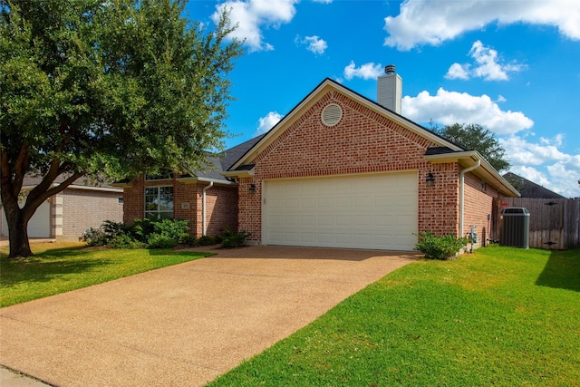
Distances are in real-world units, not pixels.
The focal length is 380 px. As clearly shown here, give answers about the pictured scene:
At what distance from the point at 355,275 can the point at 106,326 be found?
4421mm

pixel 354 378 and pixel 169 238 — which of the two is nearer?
pixel 354 378

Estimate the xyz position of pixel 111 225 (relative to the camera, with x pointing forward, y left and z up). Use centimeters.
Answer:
(1580, 731, -130)

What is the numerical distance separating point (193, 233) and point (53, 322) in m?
9.46

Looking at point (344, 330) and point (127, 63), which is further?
point (127, 63)

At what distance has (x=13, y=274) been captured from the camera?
8.87 m

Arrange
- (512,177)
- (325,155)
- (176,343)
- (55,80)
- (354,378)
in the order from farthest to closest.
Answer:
(512,177), (325,155), (55,80), (176,343), (354,378)

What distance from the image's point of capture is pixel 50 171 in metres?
10.5

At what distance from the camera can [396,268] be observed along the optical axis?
315 inches

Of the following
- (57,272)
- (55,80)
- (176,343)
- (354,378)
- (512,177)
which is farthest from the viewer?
(512,177)

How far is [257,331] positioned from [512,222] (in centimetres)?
1247

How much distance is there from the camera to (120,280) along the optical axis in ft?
26.5

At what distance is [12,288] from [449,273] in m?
8.52

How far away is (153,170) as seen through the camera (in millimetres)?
8617

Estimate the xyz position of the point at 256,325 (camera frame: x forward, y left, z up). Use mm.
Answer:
(5020, 431, -1725)

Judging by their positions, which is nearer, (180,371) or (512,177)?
(180,371)

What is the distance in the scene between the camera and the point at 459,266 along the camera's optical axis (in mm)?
8422

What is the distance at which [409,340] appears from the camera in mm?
4301

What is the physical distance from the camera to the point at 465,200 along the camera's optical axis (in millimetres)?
10828

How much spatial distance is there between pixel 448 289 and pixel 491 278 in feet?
5.44

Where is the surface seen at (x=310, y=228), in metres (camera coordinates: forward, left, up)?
(12.33, -0.65, -1.13)

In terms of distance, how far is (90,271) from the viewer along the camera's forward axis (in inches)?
359

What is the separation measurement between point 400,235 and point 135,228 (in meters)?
9.85
